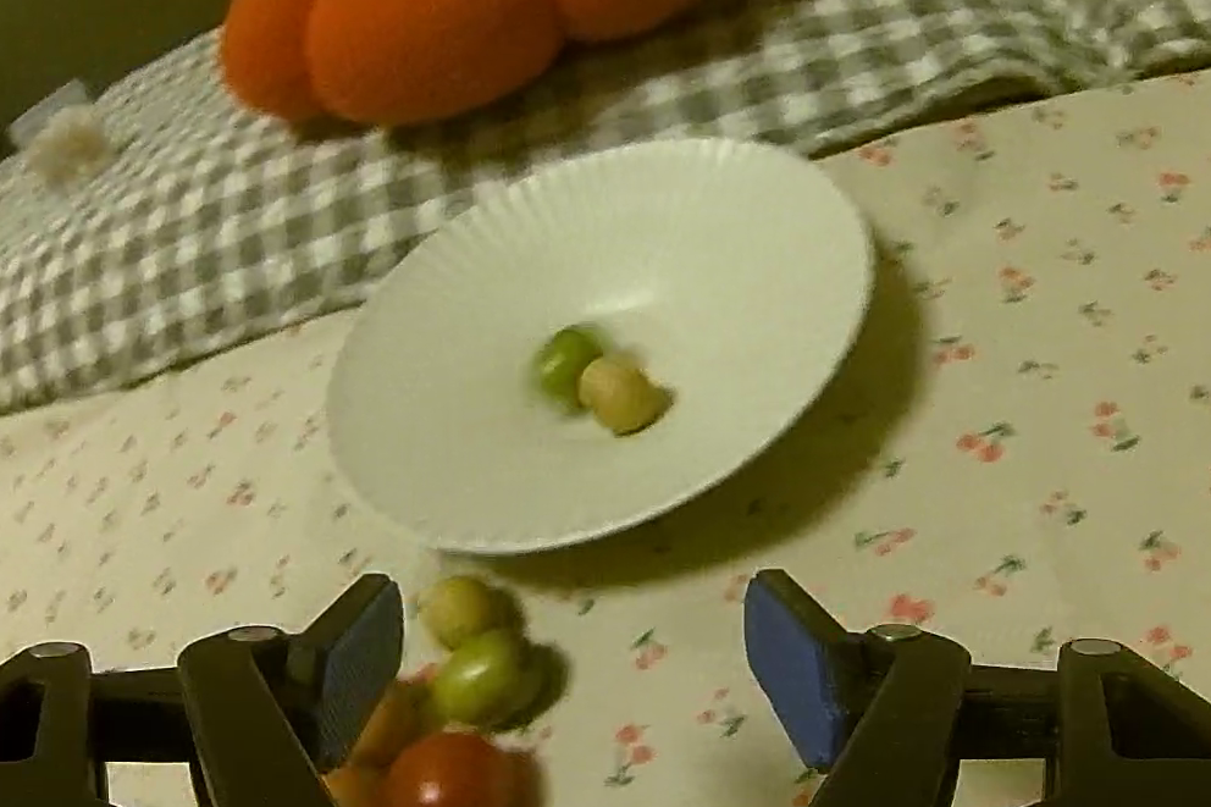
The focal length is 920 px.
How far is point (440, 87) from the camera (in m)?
0.405
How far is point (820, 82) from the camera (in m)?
0.388
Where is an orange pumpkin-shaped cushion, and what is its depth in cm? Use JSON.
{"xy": [414, 5], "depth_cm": 38.6}
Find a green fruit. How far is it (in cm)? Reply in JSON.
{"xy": [488, 683], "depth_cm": 25.2}
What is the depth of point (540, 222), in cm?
39.8
